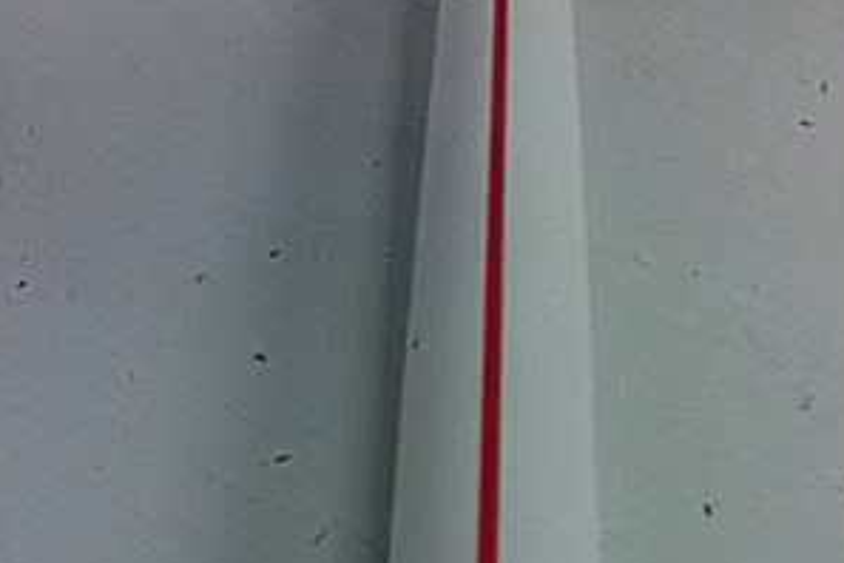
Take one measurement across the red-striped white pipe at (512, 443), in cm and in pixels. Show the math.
True span ~ 2.5 cm
Edge pixels: (401, 442), (592, 445)
Span in the image = sqrt((592 - 401)**2 + (445 - 442)**2) = 191 px
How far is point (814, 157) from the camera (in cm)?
16.0
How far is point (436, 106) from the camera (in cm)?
16.6
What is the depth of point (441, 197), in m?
0.15
